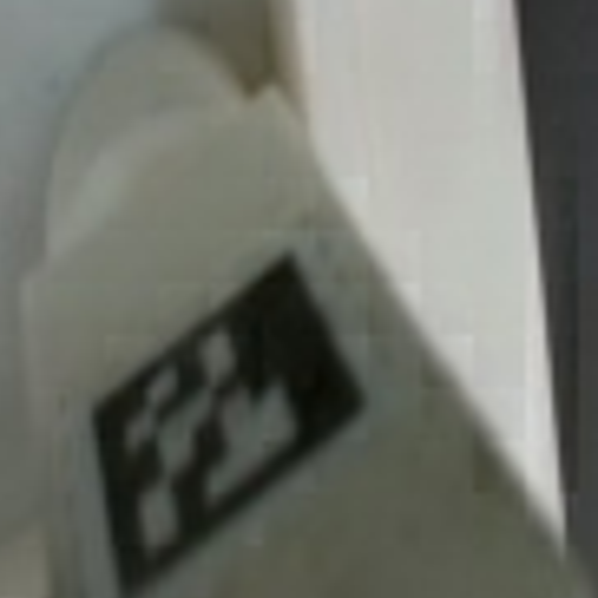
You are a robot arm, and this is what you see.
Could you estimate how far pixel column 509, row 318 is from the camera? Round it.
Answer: Maybe 14 cm.
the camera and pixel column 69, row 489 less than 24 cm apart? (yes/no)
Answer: yes
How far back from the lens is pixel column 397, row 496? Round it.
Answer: Roughly 8 cm from the viewpoint.
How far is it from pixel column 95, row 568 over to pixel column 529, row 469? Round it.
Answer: approx 7 cm
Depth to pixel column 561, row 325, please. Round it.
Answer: Approximately 17 cm.
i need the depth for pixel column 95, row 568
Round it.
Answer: 9 cm, roughly.
